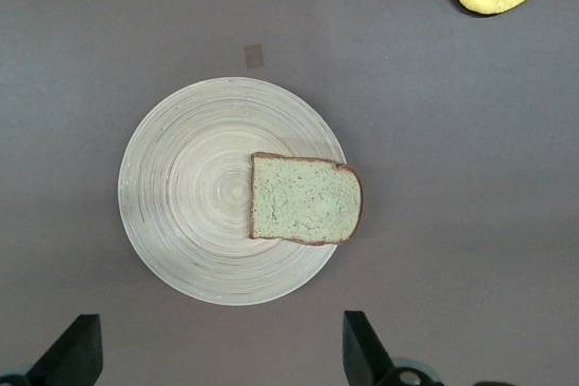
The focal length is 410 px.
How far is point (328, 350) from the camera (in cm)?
58.8
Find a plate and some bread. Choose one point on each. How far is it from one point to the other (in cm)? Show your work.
Plate: at (195, 203), depth ≈ 56.4 cm
Bread: at (305, 198), depth ≈ 52.1 cm
Difference across the image ≈ 14.5 cm
Depth difference = 56.4 − 52.1 = 4.3 cm
Distance = √(difference across the image² + depth difference²) = √(14.5² + 4.3²) = 15.1 cm
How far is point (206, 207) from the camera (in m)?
0.565
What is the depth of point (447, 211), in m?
0.555
